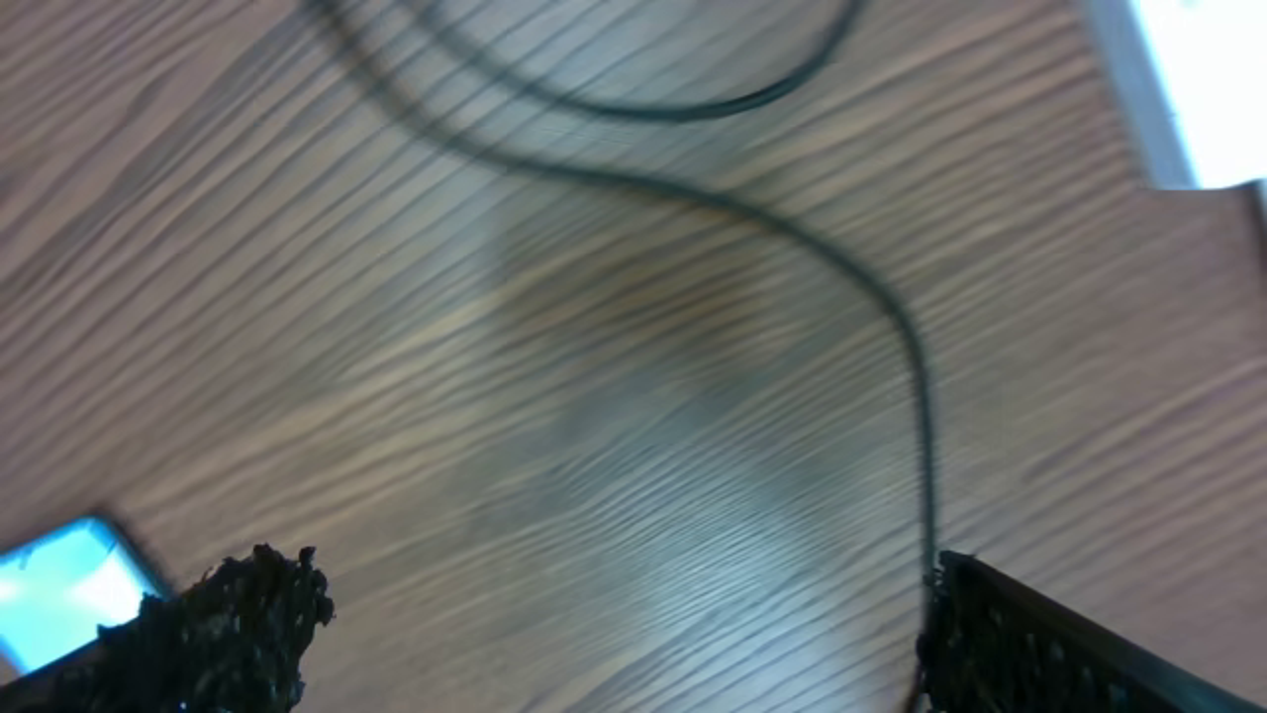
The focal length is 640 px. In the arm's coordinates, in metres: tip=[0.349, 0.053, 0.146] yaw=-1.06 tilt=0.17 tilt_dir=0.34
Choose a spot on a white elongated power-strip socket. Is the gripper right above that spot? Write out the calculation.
White elongated power-strip socket: pixel (1180, 46)
Spot straight below the gripper: (618, 342)
Gap right in the picture ≈ 0.172 m
Gap up in the picture ≈ 0.100 m
Picture right, in the arm's axes = (cos(yaw), sin(yaw)) = (cos(-1.06), sin(-1.06)) = (0.489, -0.872)
Picture up, in the arm's axes = (-sin(yaw), cos(yaw)) = (0.872, 0.489)
Move = gap right × picture right + gap up × picture up = 0.172 × (0.489, -0.872) + 0.100 × (0.872, 0.489) = (0.171, -0.101) m
New position = tip + move = (0.349, 0.053) + (0.171, -0.101) = (0.520, -0.048) m
Distance to move = √(0.171² + (-0.101)²) = 0.199 m
Lined up (within 0.02 m)? 0.199 ≥ 0.02, so no
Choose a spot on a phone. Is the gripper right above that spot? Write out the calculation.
Phone: pixel (76, 575)
Spot straight below the gripper: (618, 342)
Gap right in the picture ≈ -0.219 m
Gap up in the picture ≈ -0.096 m
Picture right, in the arm's axes = (cos(yaw), sin(yaw)) = (cos(-1.06), sin(-1.06)) = (0.489, -0.872)
Picture up, in the arm's axes = (-sin(yaw), cos(yaw)) = (0.872, 0.489)
Move = gap right × picture right + gap up × picture up = -0.219 × (0.489, -0.872) + (-0.096) × (0.872, 0.489) = (-0.191, 0.144) m
New position = tip + move = (0.349, 0.053) + (-0.191, 0.144) = (0.158, 0.197) m
Distance to move = √((-0.191)² + 0.144²) = 0.239 m
Lined up (within 0.02 m)? 0.239 ≥ 0.02, so no
